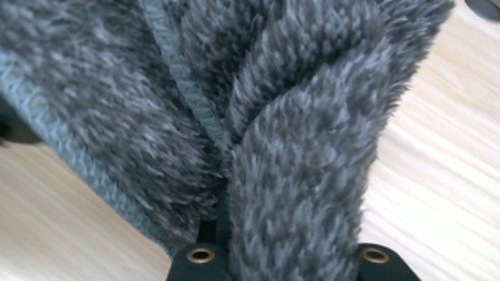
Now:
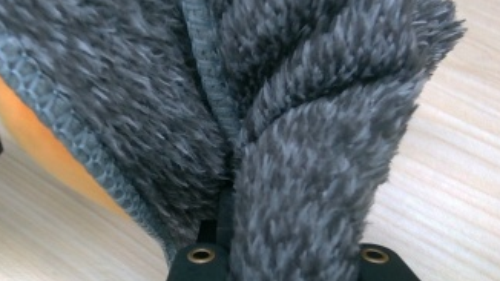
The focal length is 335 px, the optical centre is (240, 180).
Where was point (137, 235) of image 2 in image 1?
hidden
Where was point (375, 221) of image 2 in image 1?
[385, 241]
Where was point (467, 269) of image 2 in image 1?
out of view
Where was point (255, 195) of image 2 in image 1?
moved
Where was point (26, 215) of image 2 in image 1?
[54, 208]
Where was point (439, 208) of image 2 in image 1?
[444, 233]
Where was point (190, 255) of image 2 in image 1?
on the gripper
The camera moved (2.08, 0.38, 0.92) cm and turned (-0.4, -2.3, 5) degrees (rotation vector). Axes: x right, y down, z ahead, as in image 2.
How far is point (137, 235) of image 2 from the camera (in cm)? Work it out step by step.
In image 1: hidden, so can't triangulate
Depth ≈ 17.2 cm
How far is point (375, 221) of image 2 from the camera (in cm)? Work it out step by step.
In image 1: (385, 241)
Lens distortion: small
With the camera's turn undone = (385, 241) rotated by (0.4, 2.3, -5) degrees = (406, 226)
Parallax in x = 406 - 375 = 31 px
Pixels from centre = 406 - 240 = 166 px
Depth = (focal length × move right - pixels from centre × move ahead) / parallax = (335 × 2.08 - 166 × 0.92) / 31 = (696.8 - 152.72) / 31 = 544.08 / 31 = 17.6 cm
